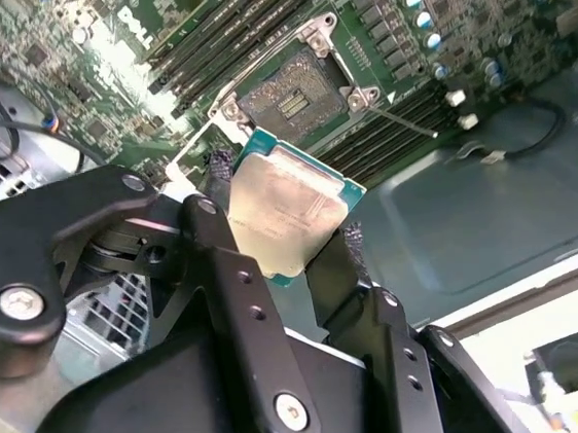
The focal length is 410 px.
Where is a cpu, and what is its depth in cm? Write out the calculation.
Pixel: (289, 211)
Edge pixels: (230, 182), (327, 239)
Apparent size = √((327 − 230)² + (239 − 182)²) = 113 px
Physical size ≈ 4.1 cm
Depth = focal length × physical size ÷ apparent size = 410 × 4.1 ÷ 113 = 14.9 cm
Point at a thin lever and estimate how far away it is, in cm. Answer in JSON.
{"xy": [402, 122], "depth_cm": 28.4}
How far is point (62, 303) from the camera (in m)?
0.065
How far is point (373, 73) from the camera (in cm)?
26.7
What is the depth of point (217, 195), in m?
0.125
